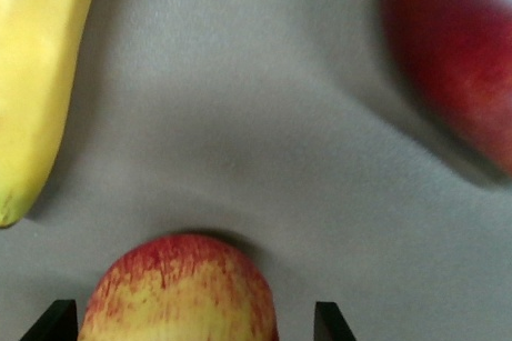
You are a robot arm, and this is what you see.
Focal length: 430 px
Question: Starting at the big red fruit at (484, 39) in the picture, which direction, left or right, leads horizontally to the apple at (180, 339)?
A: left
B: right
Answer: A

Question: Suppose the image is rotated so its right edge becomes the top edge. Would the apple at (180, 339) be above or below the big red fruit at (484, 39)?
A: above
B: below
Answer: B

